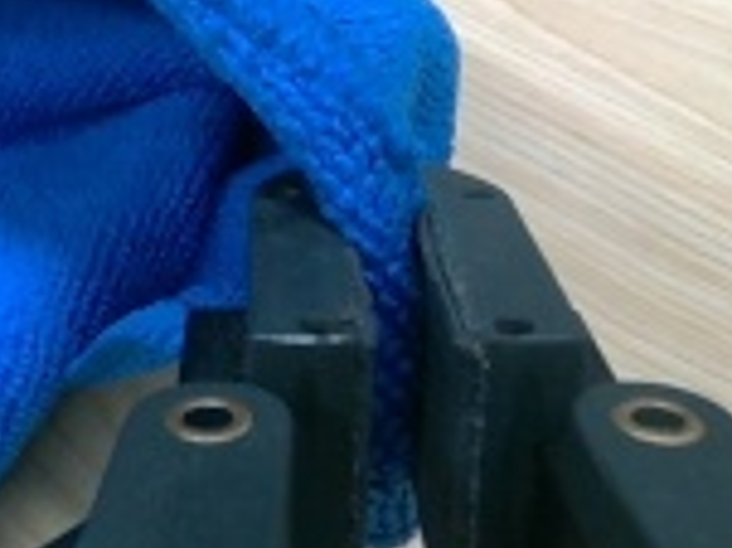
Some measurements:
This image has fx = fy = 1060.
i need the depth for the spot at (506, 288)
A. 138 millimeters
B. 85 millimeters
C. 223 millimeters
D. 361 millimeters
B. 85 millimeters
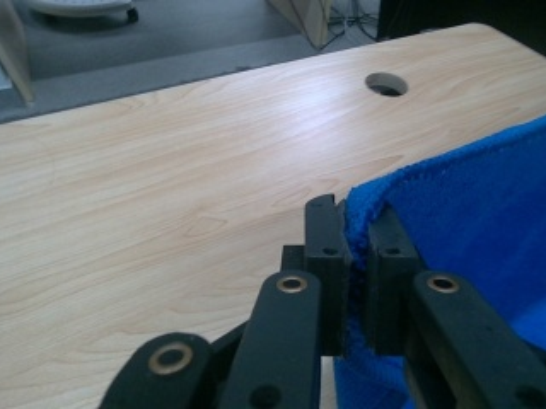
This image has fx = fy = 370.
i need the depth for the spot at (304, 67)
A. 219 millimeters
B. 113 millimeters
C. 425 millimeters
C. 425 millimeters
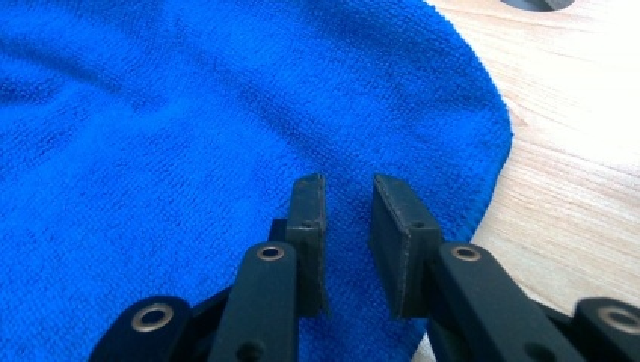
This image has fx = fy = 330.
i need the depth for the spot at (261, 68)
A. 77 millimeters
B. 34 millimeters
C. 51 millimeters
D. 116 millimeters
D. 116 millimeters
